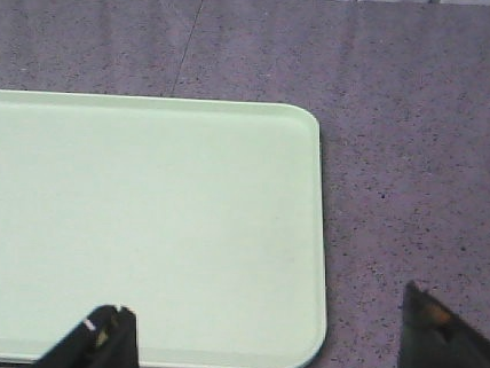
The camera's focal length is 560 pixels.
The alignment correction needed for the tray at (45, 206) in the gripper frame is 16 centimeters to the left and 9 centimeters down.
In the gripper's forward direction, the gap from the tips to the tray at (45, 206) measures 29 centimeters.
